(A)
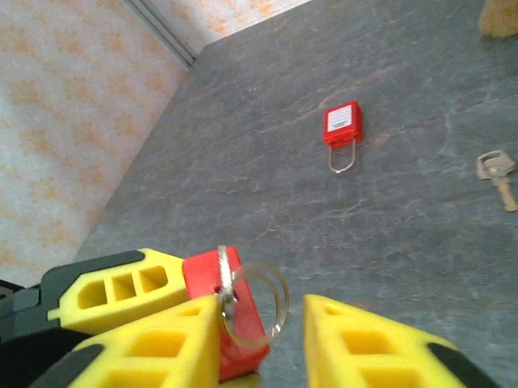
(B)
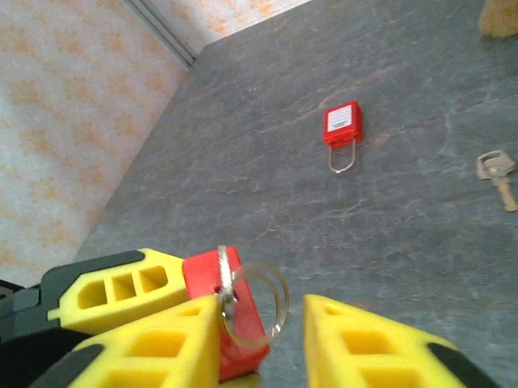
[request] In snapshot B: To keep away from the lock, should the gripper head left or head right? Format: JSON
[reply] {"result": "left"}
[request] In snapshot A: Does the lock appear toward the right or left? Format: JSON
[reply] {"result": "right"}
